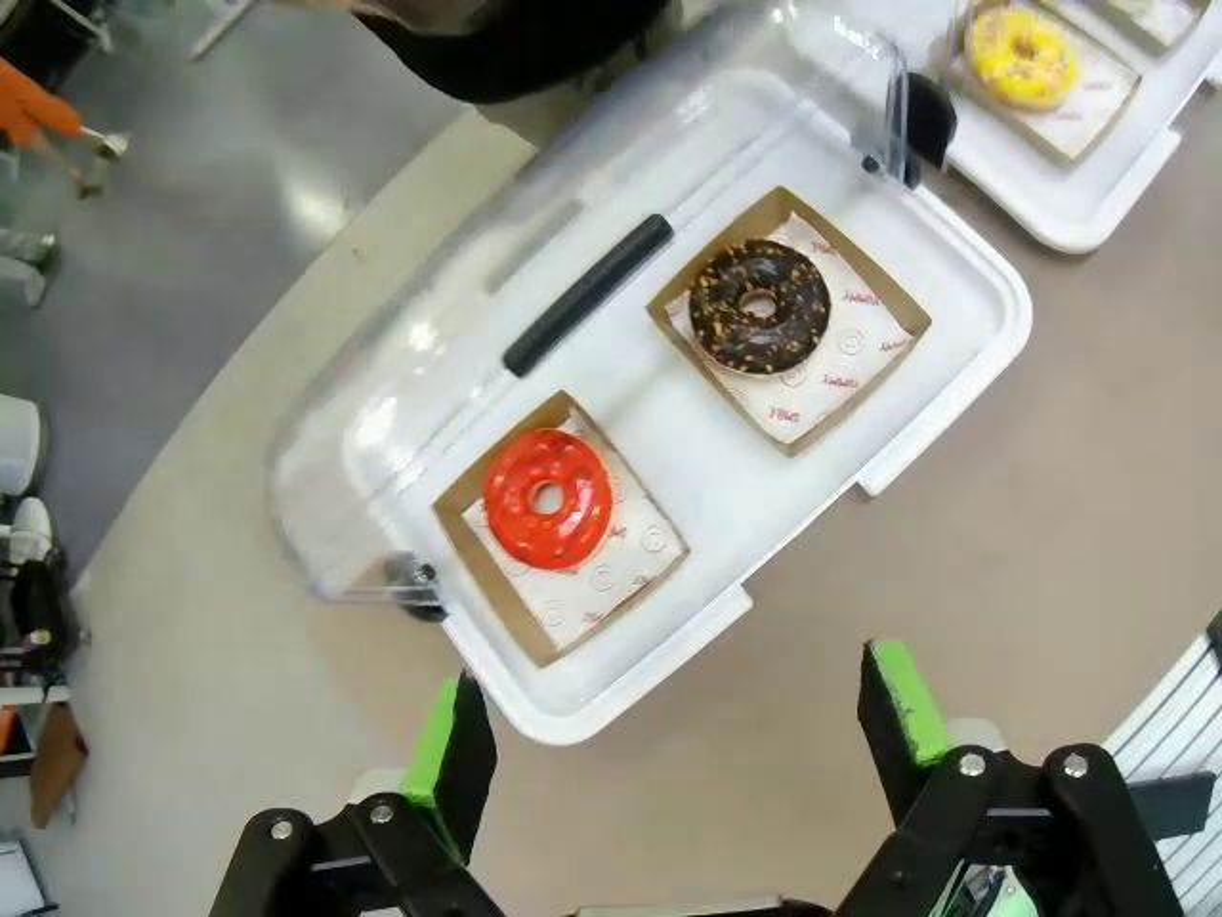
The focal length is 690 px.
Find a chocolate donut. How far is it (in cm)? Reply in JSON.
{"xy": [760, 344], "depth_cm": 42.7}
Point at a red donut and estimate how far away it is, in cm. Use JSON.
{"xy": [558, 539], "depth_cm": 44.9}
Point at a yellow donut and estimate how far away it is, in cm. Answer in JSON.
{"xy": [1020, 56], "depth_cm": 39.4}
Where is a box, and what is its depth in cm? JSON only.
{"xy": [778, 205], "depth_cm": 44.0}
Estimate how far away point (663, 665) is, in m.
0.429
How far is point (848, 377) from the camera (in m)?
0.436
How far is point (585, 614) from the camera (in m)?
0.462
